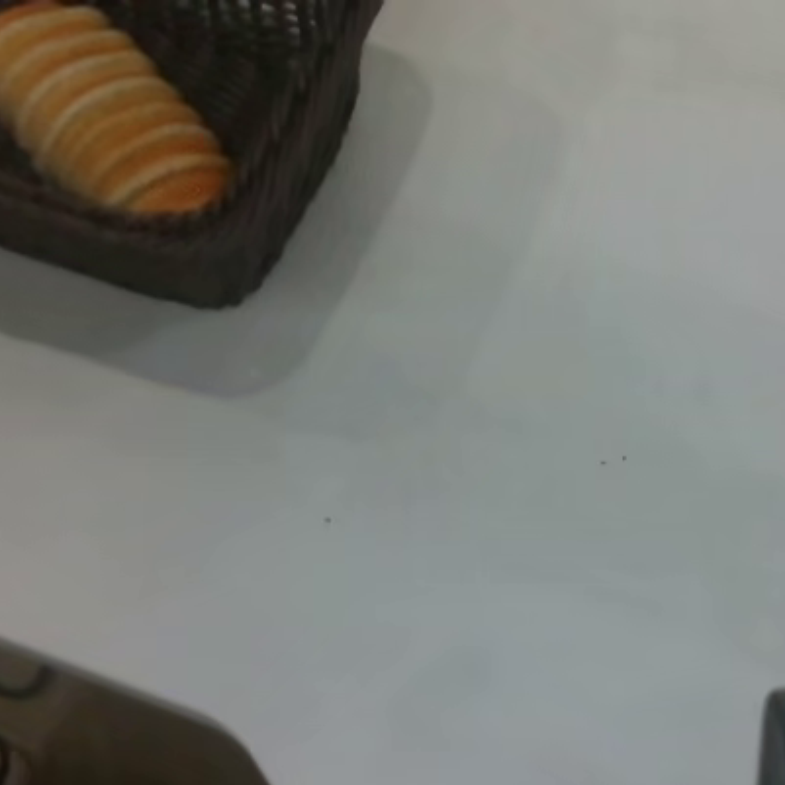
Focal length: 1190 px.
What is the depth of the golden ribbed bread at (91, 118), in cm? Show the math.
Real span: about 6.3 cm
Opposite edges: (37, 166), (154, 65)
Apparent span = sqrt((154 - 37)^2 + (166 - 65)^2) = 155 px
Distance from the camera = focal length * real span / apparent span = 1190 * 6.3 / 155 = 48.4 cm
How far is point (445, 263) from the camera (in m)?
0.51
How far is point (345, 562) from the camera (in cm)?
44.7
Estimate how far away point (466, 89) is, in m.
0.55
